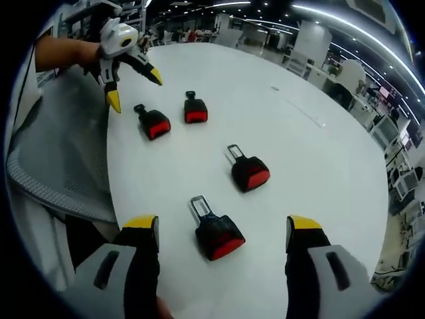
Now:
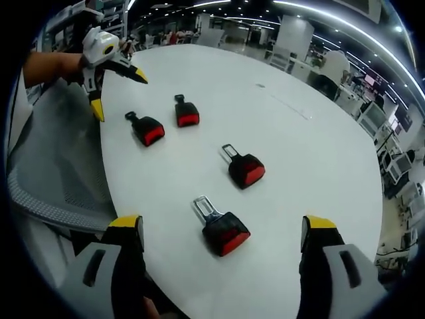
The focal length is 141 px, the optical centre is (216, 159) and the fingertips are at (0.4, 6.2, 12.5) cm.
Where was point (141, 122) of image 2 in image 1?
[149, 115]
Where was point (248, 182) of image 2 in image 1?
[250, 185]
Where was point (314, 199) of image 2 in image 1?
[317, 209]
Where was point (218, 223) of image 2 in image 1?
[213, 225]
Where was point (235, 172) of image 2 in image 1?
[238, 174]
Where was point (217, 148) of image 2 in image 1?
[222, 148]
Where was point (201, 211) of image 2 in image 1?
[197, 211]
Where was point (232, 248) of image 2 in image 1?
[224, 253]
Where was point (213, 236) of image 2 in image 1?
[206, 238]
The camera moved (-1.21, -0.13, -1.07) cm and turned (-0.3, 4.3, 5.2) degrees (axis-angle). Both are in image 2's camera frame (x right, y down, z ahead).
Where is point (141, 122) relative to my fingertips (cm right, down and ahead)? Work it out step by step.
Match in image 1: (149, 115)
Lens distortion: too large to triangulate
Depth ≈ 26.6 cm
Right of the camera ≈ -15.9 cm
Down from the camera ≈ -8.0 cm
From the fingertips = (right, down, depth) - fingertips = (-15.9, -8.0, 26.6) - (0.4, 6.2, 12.5) = (-16.3, -14.2, 14.1) cm
If I closed now, would that point be between the fingertips? no
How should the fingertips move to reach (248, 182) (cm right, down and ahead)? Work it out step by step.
Match in image 1: (250, 185)
Lens distortion: small
With the camera's turn undone = (250, 185) rotated by (0.3, -4.3, -5.2) degrees = (241, 181)
Parallax in x = 241 - 248 = -7 px, too small to triangulate
Depth ≈ 22.9 cm
Right of the camera = (x - centre x) · depth / focal length = (248 - 216) · 22.9 / 141 = 5.2 cm
Down from the camera = (y - centre y) · depth / focal length = (182 - 159) · 22.9 / 141 = 3.7 cm
From the fingertips = (right, down, depth) - fingertips = (5.2, 3.7, 22.9) - (0.4, 6.2, 12.5) = (4.8, -2.5, 10.4) cm
If I closed now, would that point be between the fingertips? no
